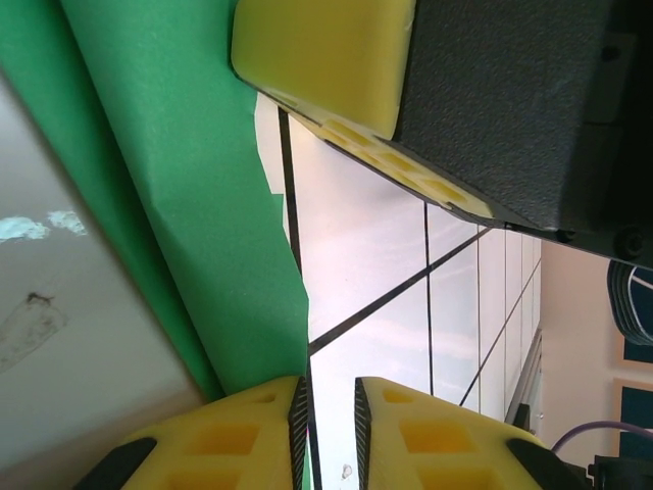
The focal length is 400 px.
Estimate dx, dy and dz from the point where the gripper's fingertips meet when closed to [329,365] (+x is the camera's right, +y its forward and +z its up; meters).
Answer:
(0.000, 0.031, -0.002)

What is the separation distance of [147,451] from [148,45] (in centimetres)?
6.3

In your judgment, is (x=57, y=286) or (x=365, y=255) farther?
(x=365, y=255)

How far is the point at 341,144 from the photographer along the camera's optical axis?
0.104 m

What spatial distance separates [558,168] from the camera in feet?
0.229

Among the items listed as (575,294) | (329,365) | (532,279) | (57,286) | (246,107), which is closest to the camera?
(57,286)

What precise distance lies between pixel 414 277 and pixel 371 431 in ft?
0.391

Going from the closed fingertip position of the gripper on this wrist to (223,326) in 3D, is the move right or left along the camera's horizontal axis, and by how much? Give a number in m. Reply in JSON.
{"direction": "left", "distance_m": 0.022}

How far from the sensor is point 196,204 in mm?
75

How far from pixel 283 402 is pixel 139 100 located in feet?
0.192

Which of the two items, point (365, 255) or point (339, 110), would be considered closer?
point (339, 110)

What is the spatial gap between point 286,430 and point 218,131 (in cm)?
5.6

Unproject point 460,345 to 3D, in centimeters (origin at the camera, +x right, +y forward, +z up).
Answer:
(8.4, 24.9, -6.1)

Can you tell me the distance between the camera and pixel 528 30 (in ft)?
0.203

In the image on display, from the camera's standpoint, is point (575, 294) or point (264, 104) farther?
point (575, 294)

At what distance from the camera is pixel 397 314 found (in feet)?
0.548

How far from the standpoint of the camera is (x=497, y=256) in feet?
1.094

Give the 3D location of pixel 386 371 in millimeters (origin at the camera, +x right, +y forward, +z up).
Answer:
(24, 160, -49)

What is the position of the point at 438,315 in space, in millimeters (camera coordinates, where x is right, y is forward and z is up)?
(60, 211, -36)

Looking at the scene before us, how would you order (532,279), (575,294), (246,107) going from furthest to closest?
(575,294) > (532,279) > (246,107)

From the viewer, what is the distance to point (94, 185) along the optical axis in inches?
2.54

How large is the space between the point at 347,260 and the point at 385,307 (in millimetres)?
35

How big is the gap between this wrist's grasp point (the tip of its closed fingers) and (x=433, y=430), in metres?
0.029

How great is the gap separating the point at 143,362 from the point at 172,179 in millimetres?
34

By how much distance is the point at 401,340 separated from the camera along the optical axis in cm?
17.1

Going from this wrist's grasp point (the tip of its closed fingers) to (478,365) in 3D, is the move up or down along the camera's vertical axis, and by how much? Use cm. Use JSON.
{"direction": "down", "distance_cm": 5.1}

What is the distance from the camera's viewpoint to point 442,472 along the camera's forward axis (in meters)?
0.058
